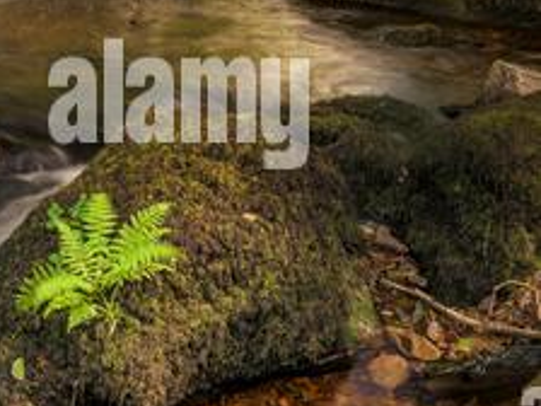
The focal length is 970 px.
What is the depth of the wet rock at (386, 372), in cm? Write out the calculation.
Edges: (366, 371), (411, 371)
Real size ≈ 15.8 cm
Size in pixels = 411 − 366 = 45 px
Depth = focal length × real size / size in pixels = 970 × 15.8 / 45 = 340.6 cm
